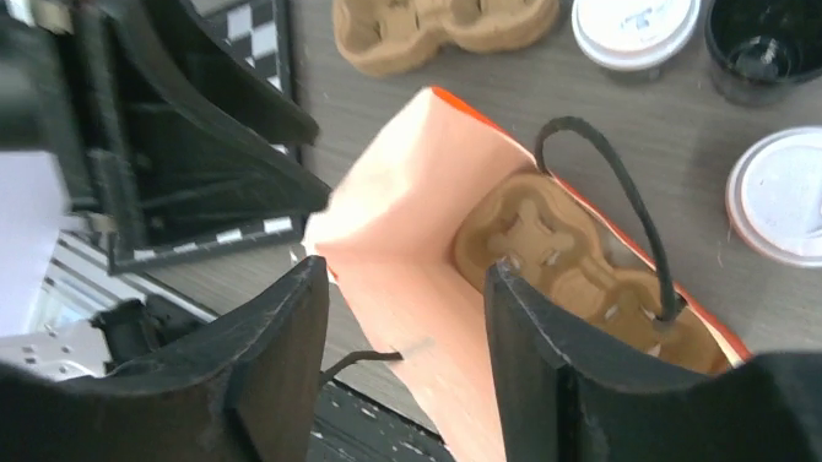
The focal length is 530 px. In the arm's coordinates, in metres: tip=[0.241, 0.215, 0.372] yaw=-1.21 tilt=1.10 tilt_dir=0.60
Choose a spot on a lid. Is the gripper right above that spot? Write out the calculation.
Lid: pixel (814, 184)
Going straight down, the gripper lands at: (578, 289)
Offset right in the picture ~ 0.159 m
Offset up in the picture ~ 0.061 m
Picture right, in the arm's axes = (cos(yaw), sin(yaw)) = (cos(-1.21), sin(-1.21)) = (0.353, -0.936)
Picture up, in the arm's axes = (-sin(yaw), cos(yaw)) = (0.936, 0.353)
Move = offset right * picture right + offset up * picture up = 0.159 * (0.353, -0.936) + 0.061 * (0.936, 0.353) = (0.113, -0.127) m
Target = tip + move = (0.241, 0.215) + (0.113, -0.127) = (0.354, 0.088) m
Length of the move = sqrt(0.113**2 + (-0.127)**2) = 0.170 m
Lined up (within 0.02 m)? 0.170 >= 0.02, so no
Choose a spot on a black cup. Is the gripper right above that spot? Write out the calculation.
Black cup: pixel (788, 14)
Going straight down, the gripper lands at: (578, 289)
Offset right in the picture ~ 0.170 m
Offset up in the picture ~ 0.200 m
Picture right, in the arm's axes = (cos(yaw), sin(yaw)) = (cos(-1.21), sin(-1.21)) = (0.353, -0.936)
Picture up, in the arm's axes = (-sin(yaw), cos(yaw)) = (0.936, 0.353)
Move = offset right * picture right + offset up * picture up = 0.170 * (0.353, -0.936) + 0.200 * (0.936, 0.353) = (0.247, -0.089) m
Target = tip + move = (0.241, 0.215) + (0.247, -0.089) = (0.488, 0.126) m
Length of the move = sqrt(0.247**2 + (-0.089)**2) = 0.263 m
Lined up (within 0.02 m)? 0.263 >= 0.02, so no
